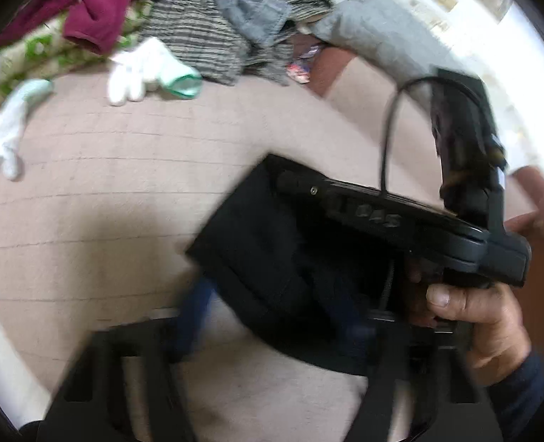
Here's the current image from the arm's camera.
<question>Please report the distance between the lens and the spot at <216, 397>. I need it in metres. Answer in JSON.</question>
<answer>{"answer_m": 0.087}</answer>
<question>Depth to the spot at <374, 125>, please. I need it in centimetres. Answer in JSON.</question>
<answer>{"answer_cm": 52.9}</answer>
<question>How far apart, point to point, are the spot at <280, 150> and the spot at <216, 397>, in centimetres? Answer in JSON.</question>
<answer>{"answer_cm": 24.8}</answer>
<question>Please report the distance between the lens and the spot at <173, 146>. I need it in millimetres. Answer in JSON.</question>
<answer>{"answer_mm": 173}</answer>
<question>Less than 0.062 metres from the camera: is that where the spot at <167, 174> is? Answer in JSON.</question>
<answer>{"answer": false}</answer>
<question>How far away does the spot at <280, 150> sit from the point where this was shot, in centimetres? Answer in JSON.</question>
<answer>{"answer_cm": 25.3}</answer>
